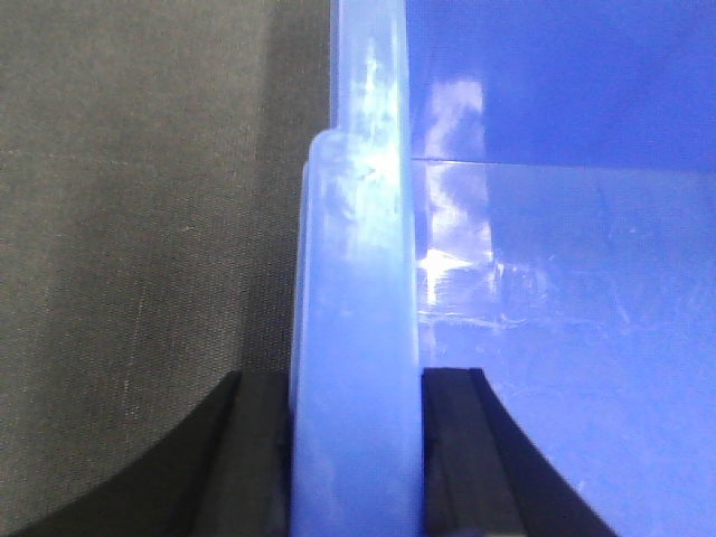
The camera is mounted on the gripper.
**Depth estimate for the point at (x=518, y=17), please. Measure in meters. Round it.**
0.21 m.

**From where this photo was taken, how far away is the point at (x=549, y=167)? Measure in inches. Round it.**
12 in.

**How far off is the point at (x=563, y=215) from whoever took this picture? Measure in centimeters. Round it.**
31 cm.

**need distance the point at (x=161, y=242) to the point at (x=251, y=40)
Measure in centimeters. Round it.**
14 cm.

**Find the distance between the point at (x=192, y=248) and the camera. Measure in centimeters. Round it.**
29 cm.

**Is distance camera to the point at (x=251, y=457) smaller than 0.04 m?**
No.

